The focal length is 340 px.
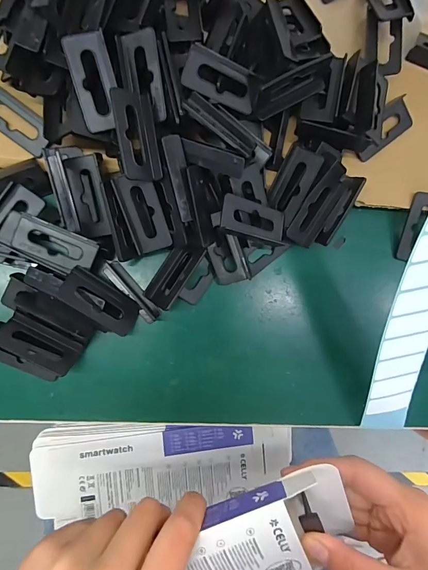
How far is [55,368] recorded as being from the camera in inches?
8.11

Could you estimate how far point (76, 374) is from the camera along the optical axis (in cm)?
22.3

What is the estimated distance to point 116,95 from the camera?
0.179m

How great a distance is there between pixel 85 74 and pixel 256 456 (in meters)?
0.343

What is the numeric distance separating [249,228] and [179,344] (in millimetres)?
92

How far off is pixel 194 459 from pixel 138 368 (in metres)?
0.157

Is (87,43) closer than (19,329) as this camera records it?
Yes

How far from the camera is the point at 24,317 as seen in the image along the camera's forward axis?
21.0 cm

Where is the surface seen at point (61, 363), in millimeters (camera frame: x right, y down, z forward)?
(-93, 48, 207)

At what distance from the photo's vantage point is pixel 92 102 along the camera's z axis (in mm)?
185

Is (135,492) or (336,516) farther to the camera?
(135,492)

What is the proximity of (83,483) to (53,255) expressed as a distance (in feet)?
0.774

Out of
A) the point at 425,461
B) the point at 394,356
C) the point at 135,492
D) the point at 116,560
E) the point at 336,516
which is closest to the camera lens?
the point at 116,560

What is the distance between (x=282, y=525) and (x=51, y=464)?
0.753 ft

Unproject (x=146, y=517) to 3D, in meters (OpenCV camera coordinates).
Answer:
(-0.038, 0.132, 0.193)

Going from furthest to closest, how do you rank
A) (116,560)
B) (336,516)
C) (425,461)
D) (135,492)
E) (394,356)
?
1. (425,461)
2. (135,492)
3. (336,516)
4. (394,356)
5. (116,560)

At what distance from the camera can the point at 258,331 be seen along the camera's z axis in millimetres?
242

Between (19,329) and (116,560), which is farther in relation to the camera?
(19,329)

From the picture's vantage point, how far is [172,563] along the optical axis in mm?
171

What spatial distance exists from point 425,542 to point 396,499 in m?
0.023

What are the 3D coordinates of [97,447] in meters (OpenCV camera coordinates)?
(-0.110, 0.154, 0.321)

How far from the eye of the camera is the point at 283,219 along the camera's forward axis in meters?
0.220

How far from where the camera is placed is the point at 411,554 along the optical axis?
0.628 ft
